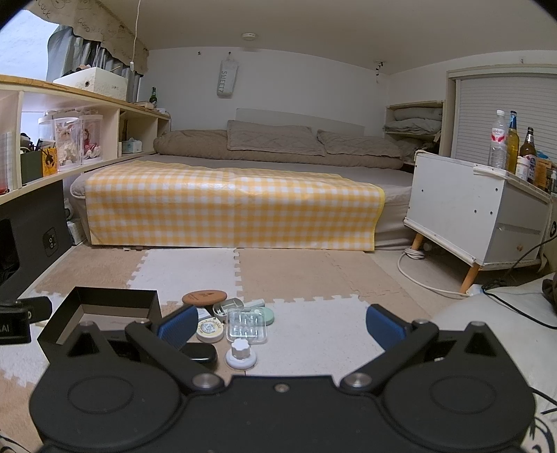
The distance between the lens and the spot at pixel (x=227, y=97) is 1892mm.
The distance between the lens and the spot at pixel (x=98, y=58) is 891mm.
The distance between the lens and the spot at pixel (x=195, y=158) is 1692mm.
